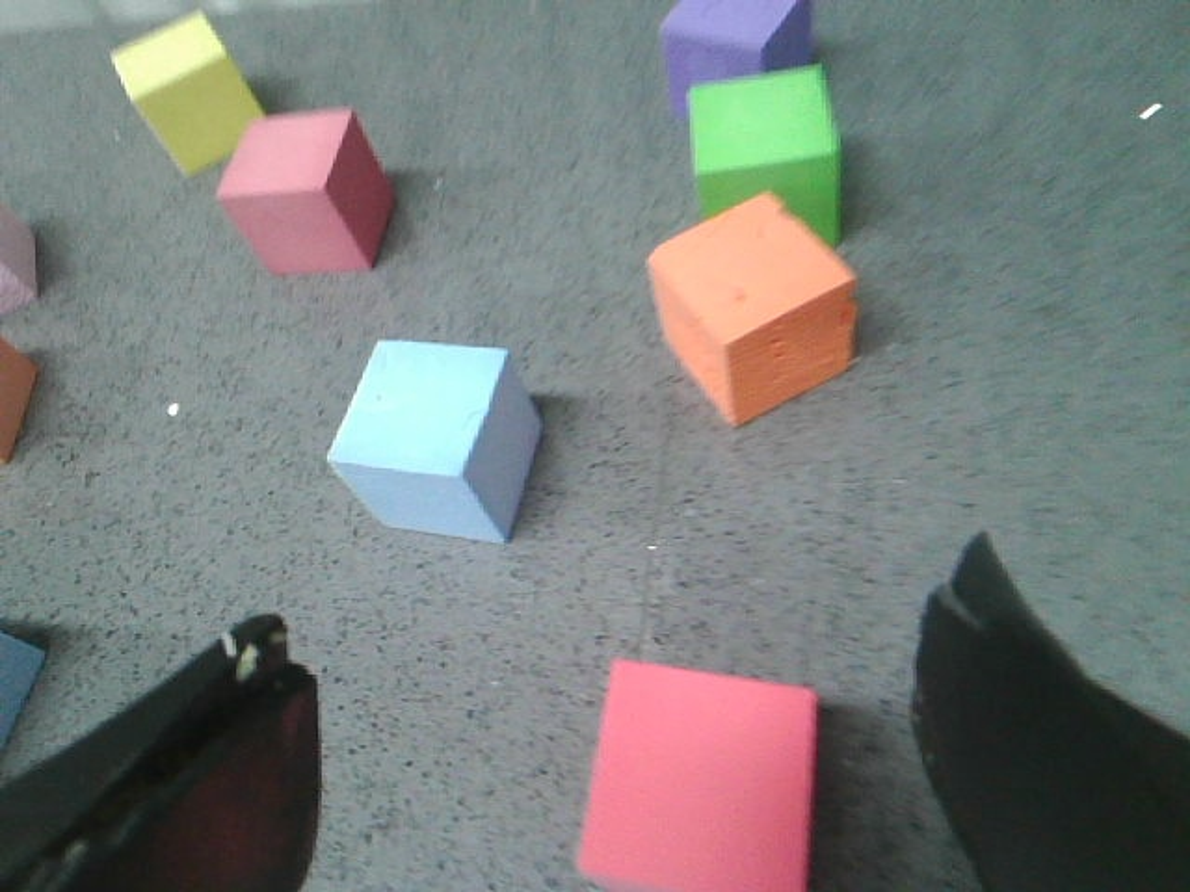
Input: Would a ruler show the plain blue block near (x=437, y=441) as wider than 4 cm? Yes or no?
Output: yes
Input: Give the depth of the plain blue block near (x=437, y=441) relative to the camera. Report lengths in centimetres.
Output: 35.3 cm
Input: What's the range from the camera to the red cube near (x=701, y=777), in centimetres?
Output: 26.5 cm
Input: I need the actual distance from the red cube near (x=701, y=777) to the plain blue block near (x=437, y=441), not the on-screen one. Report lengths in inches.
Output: 6.2 in
